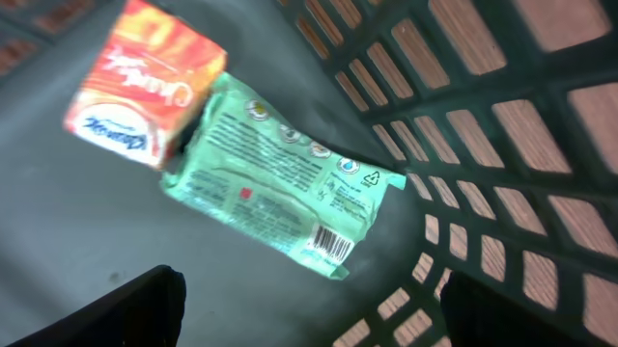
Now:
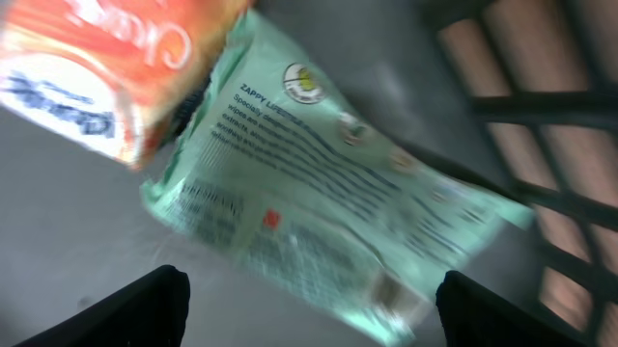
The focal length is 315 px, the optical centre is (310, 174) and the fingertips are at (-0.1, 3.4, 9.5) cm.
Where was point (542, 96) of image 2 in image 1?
[382, 108]
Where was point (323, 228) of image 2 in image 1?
[278, 197]
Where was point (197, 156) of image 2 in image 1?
[199, 156]
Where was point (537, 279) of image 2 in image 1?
[422, 224]
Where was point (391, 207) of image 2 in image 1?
[319, 181]
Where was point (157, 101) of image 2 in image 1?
[173, 126]
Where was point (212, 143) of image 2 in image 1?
[208, 147]
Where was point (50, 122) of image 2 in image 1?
[107, 144]
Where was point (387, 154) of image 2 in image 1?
[310, 146]
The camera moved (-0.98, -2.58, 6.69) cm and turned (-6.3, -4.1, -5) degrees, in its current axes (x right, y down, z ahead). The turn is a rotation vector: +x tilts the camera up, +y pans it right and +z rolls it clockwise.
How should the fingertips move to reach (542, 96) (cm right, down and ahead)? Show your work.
Match in image 1: (382, 108)
Lens distortion: small
Corrected for the turn = (382, 108) rotated by (6.3, 4.1, 5) degrees = (416, 77)
Shift in x = 416 - 542 = -126 px
Pixels from centre = 416 - 310 = 106 px
Depth = (focal length * move right - pixels from centre * move ahead) / shift = (315 * (-0.98) - 106 * 6.69) / (-126) = (-308.7 - 709.14) / (-126) = -1017.84 / (-126) = 8.1 cm
Right of the camera = (x - centre x) * depth / focal length = (542 - 310) * 8.1 / 315 = 6.0 cm
Down from the camera = (y - centre y) * depth / focal length = (96 - 174) * 8.1 / 315 = -2.0 cm
Offset = (right, down, depth) - fingertips = (6.0, -2.0, 8.1) - (-0.1, 3.4, 9.5) = (6.1, -5.4, -1.4) cm
Between the fingers? no
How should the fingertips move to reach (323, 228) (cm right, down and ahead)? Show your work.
Match in image 1: (278, 197)
Lens distortion: small
Corrected for the turn = (278, 197) rotated by (6.3, 4.1, 5) degrees = (300, 160)
Shift in y = 160 - 228 = -68 px
Pixels from centre = 160 - 174 = -14 px
Depth = (focal length * move down - pixels from centre * move ahead) / shift = (315 * (-2.58) - (-14) * 6.69) / (-68) = (-812.7 - (-93.66)) / (-68) = -719.04 / (-68) = 10.6 cm
Right of the camera = (x - centre x) * depth / focal length = (323 - 310) * 10.6 / 315 = 0.4 cm
Down from the camera = (y - centre y) * depth / focal length = (228 - 174) * 10.6 / 315 = 1.8 cm
Offset = (right, down, depth) - fingertips = (0.4, 1.8, 10.6) - (-0.1, 3.4, 9.5) = (0.5, -1.6, 1.1) cm
Between the fingers? no
